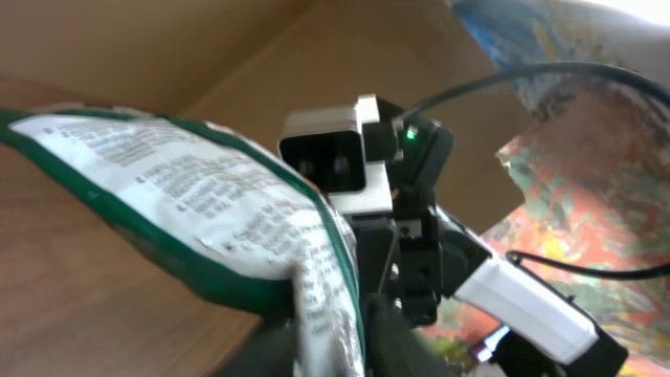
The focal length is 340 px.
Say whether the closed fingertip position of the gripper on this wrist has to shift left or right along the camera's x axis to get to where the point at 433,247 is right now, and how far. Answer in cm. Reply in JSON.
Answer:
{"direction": "right", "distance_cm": 6.5}

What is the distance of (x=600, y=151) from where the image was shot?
2.46 m

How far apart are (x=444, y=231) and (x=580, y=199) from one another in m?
2.89

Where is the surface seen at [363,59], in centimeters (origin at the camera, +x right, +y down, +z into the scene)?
(7.3, -33.9, 88.4)

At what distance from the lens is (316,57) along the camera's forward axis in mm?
900

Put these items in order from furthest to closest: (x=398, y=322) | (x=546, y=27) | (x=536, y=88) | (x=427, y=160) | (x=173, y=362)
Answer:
1. (x=536, y=88)
2. (x=546, y=27)
3. (x=173, y=362)
4. (x=427, y=160)
5. (x=398, y=322)

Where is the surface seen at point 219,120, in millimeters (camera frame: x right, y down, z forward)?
(-334, -197, 974)

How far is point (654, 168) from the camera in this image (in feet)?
7.96

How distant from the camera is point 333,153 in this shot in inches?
7.13

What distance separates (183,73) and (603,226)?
3.04 m

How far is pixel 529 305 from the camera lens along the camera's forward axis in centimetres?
32.2

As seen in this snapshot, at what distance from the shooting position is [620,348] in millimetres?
334

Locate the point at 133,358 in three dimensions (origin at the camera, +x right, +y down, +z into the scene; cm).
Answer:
(-25.2, 21.1, 41.8)

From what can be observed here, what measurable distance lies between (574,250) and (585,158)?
2.372 ft

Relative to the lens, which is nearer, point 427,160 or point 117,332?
point 427,160

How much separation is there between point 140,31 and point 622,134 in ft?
9.84

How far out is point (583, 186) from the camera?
2531 millimetres

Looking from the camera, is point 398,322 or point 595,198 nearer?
point 398,322

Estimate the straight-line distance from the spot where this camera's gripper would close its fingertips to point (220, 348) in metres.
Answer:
0.55

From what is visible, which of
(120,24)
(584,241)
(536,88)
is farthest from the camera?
(584,241)

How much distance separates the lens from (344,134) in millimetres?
173

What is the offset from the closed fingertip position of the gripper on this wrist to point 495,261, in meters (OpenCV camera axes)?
(0.141, 0.029, 0.201)

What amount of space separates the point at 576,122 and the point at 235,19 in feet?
8.45

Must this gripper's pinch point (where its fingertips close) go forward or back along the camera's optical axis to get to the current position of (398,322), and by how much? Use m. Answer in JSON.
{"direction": "back", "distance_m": 0.022}

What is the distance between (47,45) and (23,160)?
0.20 m

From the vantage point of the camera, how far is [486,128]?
878 mm

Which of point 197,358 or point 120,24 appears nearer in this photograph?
point 197,358
